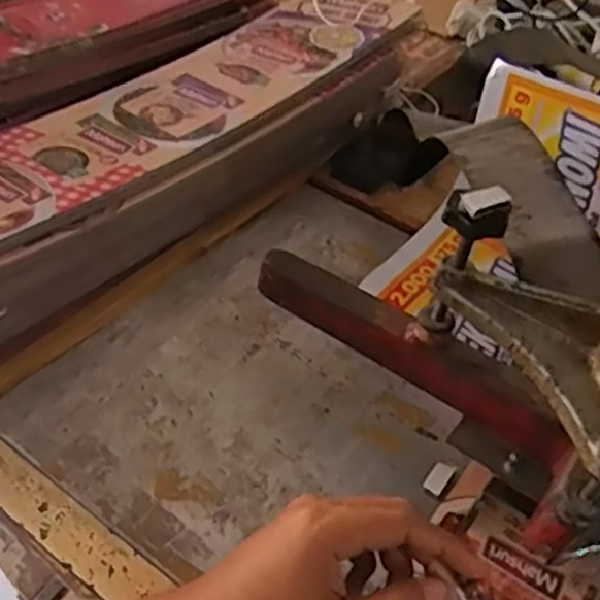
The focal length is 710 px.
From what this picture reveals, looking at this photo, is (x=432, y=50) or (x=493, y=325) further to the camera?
(x=432, y=50)

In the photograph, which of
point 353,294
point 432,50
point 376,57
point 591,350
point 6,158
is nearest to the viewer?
point 591,350

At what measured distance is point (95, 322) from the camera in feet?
1.787

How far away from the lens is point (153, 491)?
45.0 cm

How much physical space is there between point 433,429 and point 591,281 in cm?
14.6

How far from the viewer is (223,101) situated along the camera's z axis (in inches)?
25.97

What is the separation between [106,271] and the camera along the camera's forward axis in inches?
22.16

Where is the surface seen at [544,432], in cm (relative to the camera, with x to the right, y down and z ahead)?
(14.8, 8.1, 44.7)

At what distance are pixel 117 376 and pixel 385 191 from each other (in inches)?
13.80

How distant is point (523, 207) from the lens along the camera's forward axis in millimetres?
492

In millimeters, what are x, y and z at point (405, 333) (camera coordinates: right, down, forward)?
(67, 22, 469)

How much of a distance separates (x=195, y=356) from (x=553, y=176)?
0.925ft

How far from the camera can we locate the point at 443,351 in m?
0.458

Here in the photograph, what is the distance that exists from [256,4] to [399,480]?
577 mm

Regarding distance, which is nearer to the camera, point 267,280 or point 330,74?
point 267,280

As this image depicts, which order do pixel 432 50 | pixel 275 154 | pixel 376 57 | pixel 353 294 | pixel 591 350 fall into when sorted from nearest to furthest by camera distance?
pixel 591 350, pixel 353 294, pixel 275 154, pixel 376 57, pixel 432 50

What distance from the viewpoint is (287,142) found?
695 mm

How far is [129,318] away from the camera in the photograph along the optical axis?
1.827 feet

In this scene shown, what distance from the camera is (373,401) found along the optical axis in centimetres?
53.6

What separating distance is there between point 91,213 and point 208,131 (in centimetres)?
14.3

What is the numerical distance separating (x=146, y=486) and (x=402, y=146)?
0.434 metres

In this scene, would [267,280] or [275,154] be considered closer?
[267,280]

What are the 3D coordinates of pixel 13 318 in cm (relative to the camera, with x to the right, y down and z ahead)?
(-20.6, 1.3, 49.9)
